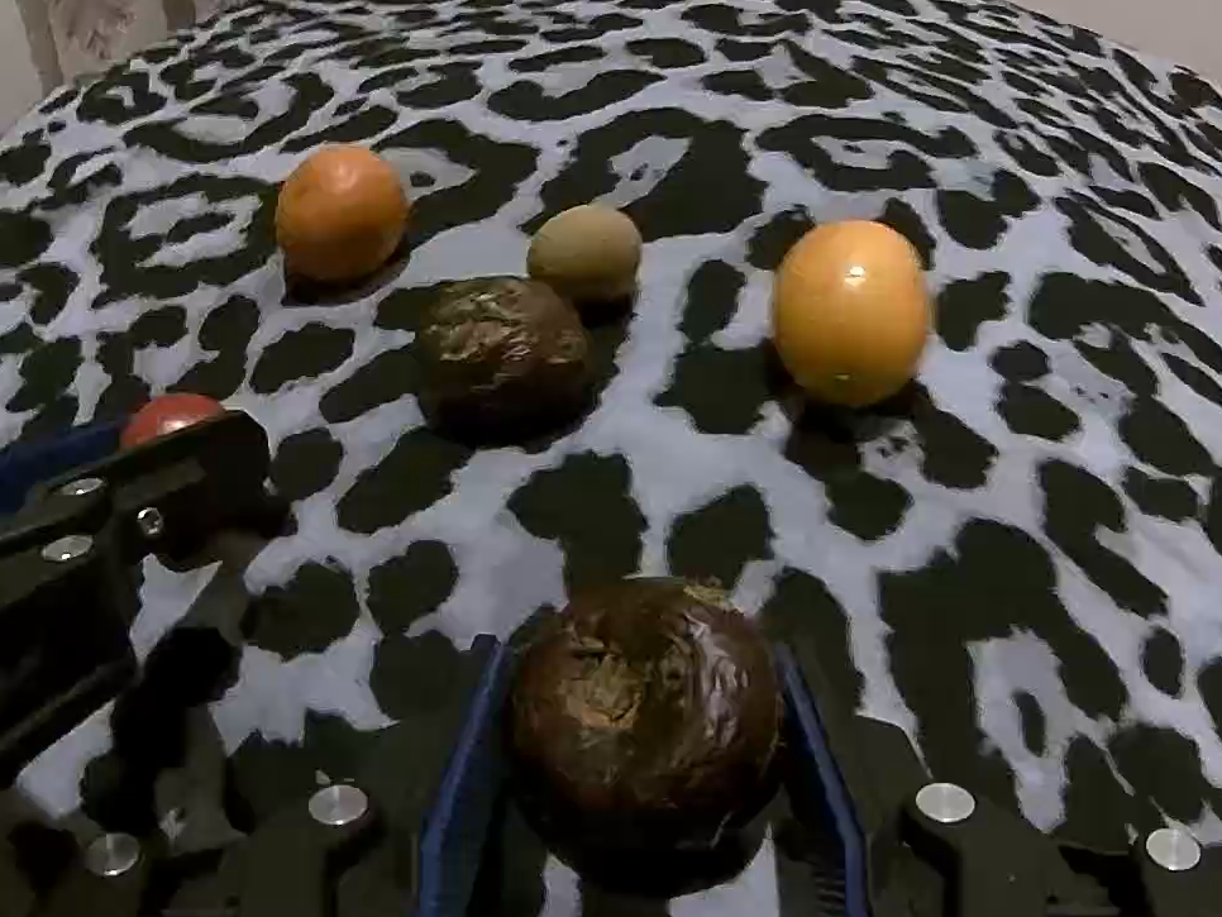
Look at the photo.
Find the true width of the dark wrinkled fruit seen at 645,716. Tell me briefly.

Probably around 3.7 centimetres.

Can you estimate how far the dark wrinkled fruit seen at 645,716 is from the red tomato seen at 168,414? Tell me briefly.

Straight line: 11.3 centimetres.

